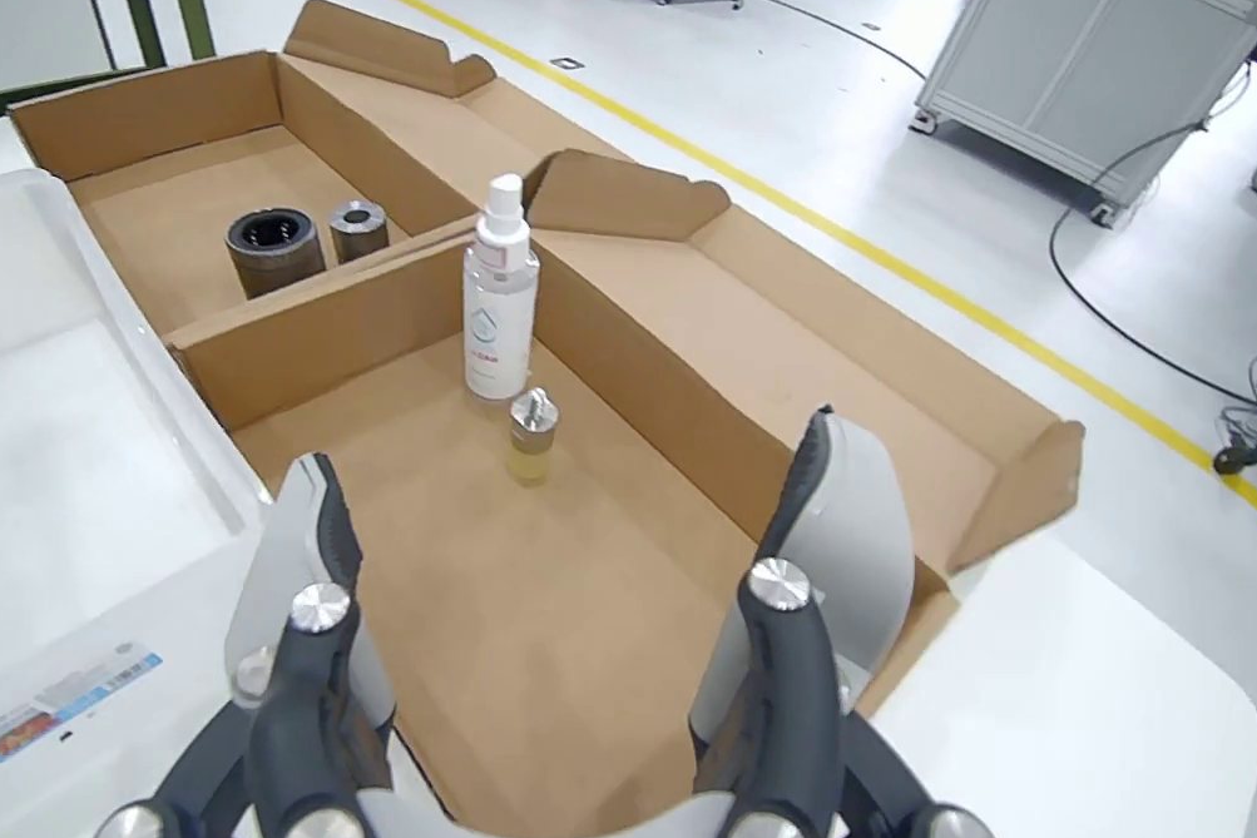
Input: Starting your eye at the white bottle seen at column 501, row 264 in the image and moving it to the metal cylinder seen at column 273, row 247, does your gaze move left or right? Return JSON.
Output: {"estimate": "left"}
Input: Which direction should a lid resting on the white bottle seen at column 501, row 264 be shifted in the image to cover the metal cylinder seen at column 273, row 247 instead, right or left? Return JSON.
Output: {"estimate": "left"}
